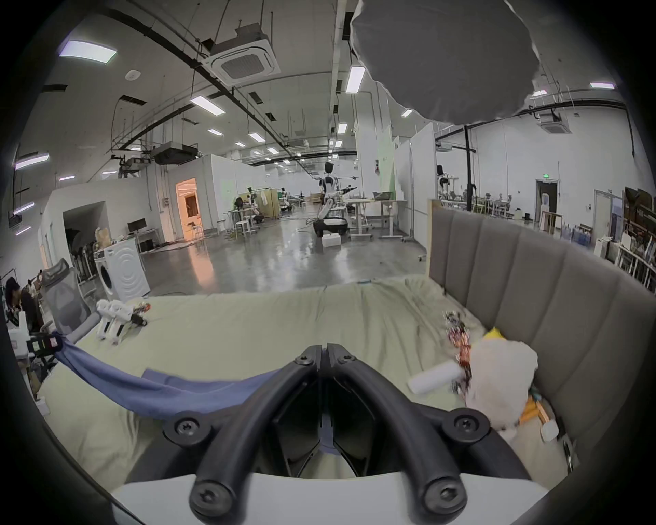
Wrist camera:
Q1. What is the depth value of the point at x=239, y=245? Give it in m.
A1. ~4.27 m.

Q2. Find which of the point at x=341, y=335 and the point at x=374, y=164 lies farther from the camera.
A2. The point at x=374, y=164.

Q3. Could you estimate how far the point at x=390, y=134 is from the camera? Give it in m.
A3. ~2.98 m.

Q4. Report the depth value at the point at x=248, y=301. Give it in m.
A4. ~0.85 m.

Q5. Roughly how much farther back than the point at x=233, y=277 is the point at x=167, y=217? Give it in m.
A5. ~3.07 m.

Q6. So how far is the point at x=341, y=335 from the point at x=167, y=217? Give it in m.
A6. ~8.11 m.

